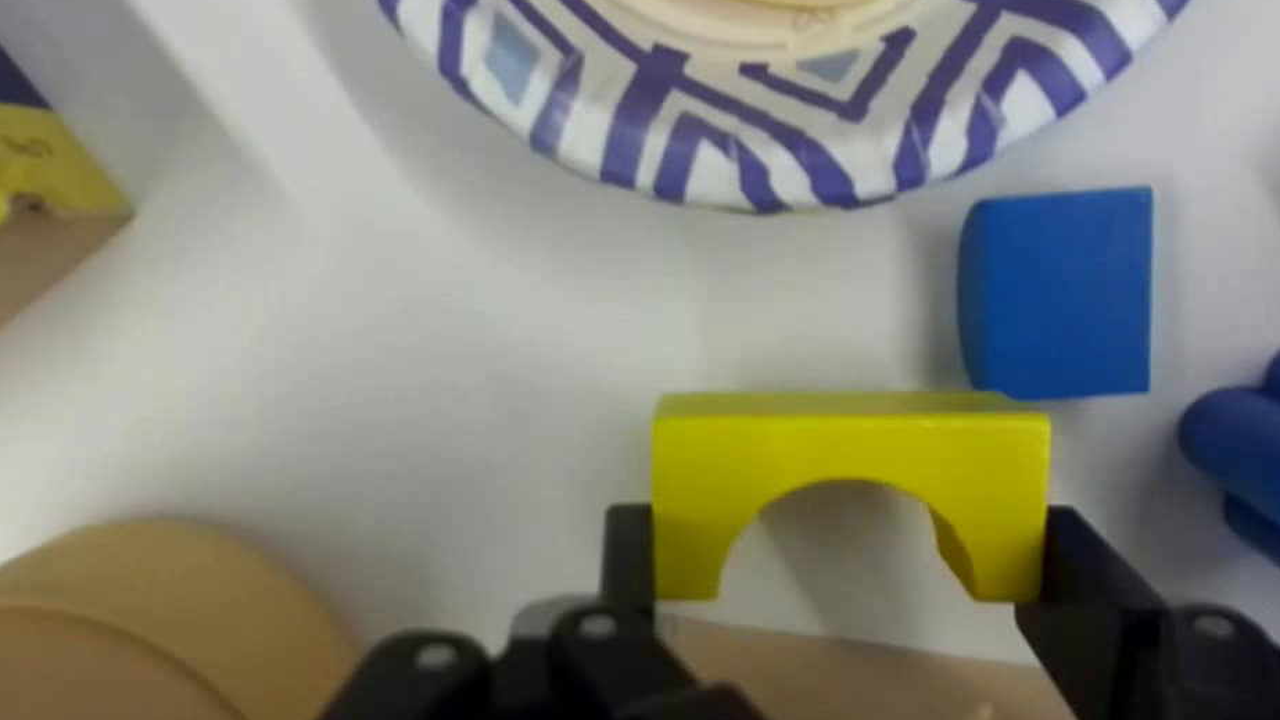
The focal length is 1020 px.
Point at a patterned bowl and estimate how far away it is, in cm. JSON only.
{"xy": [717, 101], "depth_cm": 16.5}
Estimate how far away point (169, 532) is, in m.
0.208
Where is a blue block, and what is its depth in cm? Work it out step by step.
Location: (1057, 250)
Opposite edges: (1056, 194), (1056, 397)
Apparent span = 397 - 194 = 203 px
Physical span ~ 3.5 cm
Distance from the camera = focal length * physical span / apparent span = 1020 * 3.5 / 203 = 17.6 cm
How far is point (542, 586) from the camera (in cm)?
21.8
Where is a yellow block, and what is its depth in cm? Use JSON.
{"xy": [748, 448], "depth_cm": 15.2}
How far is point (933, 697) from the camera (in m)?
0.202
